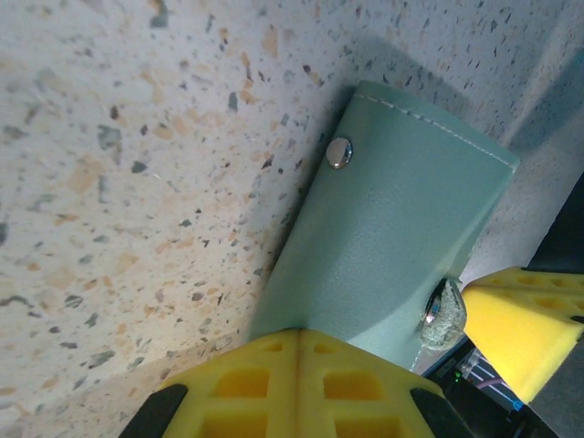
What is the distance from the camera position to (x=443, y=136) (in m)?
0.079

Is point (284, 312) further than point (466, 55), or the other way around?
point (466, 55)

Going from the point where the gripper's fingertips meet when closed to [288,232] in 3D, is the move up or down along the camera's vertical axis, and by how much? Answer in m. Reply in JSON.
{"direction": "up", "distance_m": 0.031}

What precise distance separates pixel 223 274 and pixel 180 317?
0.012 m

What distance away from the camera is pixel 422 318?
10.9 cm

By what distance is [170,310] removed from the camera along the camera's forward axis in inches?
2.83

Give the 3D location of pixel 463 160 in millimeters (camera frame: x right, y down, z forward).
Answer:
(42, -14, 87)

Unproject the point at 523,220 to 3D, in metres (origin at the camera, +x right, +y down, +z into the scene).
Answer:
(0.206, 0.002, 0.314)

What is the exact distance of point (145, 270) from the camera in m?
0.063

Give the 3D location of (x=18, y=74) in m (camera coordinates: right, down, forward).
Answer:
(-0.031, -0.016, 0.040)

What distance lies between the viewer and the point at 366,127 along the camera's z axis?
0.075 metres

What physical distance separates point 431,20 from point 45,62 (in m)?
0.085

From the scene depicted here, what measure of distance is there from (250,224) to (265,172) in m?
0.012

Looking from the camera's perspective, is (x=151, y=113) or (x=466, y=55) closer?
(x=151, y=113)

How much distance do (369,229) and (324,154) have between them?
0.79 inches

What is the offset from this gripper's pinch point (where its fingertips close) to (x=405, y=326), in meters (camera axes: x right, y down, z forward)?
(0.033, -0.002, 0.012)

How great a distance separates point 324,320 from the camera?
88 millimetres

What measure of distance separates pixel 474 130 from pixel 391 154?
26mm

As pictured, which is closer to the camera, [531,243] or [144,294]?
[144,294]

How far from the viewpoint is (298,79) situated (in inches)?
2.67

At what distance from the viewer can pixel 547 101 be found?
194 mm

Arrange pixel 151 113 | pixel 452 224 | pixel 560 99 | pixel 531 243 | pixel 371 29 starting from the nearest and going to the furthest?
pixel 151 113 < pixel 371 29 < pixel 452 224 < pixel 560 99 < pixel 531 243

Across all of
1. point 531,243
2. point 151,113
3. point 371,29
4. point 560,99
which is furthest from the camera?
point 531,243

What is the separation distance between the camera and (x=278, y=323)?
8.6cm

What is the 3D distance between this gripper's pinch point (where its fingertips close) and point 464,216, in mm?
59

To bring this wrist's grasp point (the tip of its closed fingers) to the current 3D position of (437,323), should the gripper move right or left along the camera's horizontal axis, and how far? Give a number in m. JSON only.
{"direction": "right", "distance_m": 0.043}

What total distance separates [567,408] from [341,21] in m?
0.143
